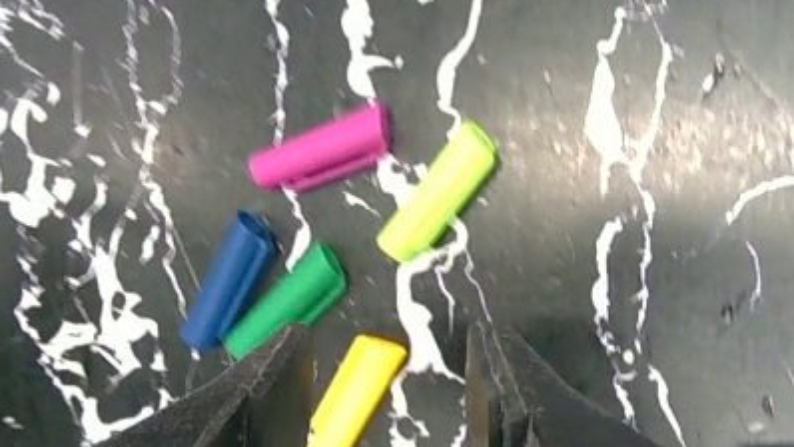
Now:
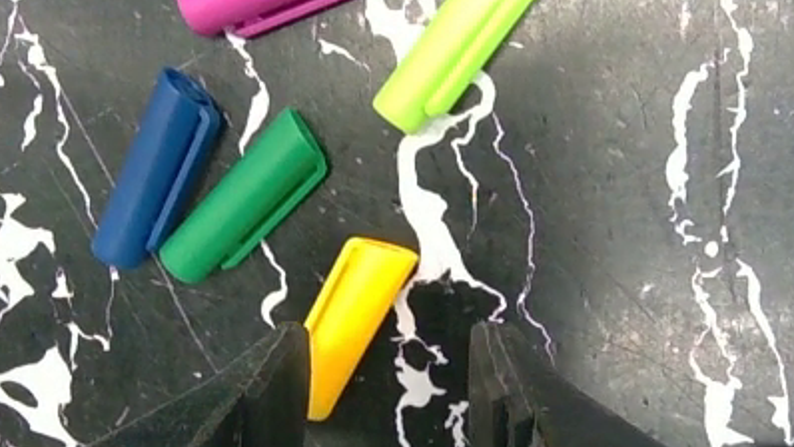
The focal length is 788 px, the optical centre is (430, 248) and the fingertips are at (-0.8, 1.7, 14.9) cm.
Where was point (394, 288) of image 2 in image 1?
[389, 374]
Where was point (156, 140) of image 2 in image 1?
[230, 260]
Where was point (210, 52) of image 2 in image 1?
[271, 200]
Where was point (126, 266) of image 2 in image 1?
[203, 349]
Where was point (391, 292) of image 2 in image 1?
[388, 376]
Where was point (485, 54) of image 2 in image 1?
[454, 208]
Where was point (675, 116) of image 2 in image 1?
[597, 255]
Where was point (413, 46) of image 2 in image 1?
[408, 201]
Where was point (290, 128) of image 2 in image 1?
[318, 255]
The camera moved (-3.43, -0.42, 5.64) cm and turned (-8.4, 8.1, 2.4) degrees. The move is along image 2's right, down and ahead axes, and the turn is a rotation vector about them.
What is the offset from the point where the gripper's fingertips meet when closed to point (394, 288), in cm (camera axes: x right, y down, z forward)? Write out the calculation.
Match in image 1: (389, 374)
Lens distortion: small
With the camera's turn undone = (389, 374) rotated by (8.4, -8.1, -2.4) degrees = (280, 262)
Shift in x = 280 - 394 = -114 px
Pixels from centre = 280 - 430 = -150 px
Depth = (focal length * move right - pixels from centre * move ahead) / shift = (788 * (-3.43) - (-150) * 5.64) / (-114) = (-2702.84 - (-846)) / (-114) = -1856.84 / (-114) = 16.3 cm
Right of the camera = (x - centre x) * depth / focal length = (394 - 430) * 16.3 / 788 = -0.7 cm
Down from the camera = (y - centre y) * depth / focal length = (288 - 248) * 16.3 / 788 = 0.8 cm
Offset = (right, down, depth) - fingertips = (-0.7, 0.8, 16.3) - (-0.8, 1.7, 14.9) = (0.1, -0.9, 1.4) cm
Between the fingers? maybe
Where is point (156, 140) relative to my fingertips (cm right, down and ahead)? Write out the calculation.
Match in image 1: (230, 260)
Lens distortion: small
With the camera's turn undone = (230, 260) rotated by (8.4, -8.1, -2.4) degrees = (102, 153)
Shift in x = 102 - 156 = -54 px
Pixels from centre = 102 - 430 = -328 px
Depth = (focal length * move right - pixels from centre * move ahead) / shift = (788 * (-3.43) - (-328) * 5.64) / (-54) = (-2702.84 - (-1849.92)) / (-54) = -852.92 / (-54) = 15.8 cm
Right of the camera = (x - centre x) * depth / focal length = (156 - 430) * 15.8 / 788 = -5.5 cm
Down from the camera = (y - centre y) * depth / focal length = (140 - 248) * 15.8 / 788 = -2.2 cm
Offset = (right, down, depth) - fingertips = (-5.5, -2.2, 15.8) - (-0.8, 1.7, 14.9) = (-4.7, -3.9, 0.9) cm
Between the fingers? no
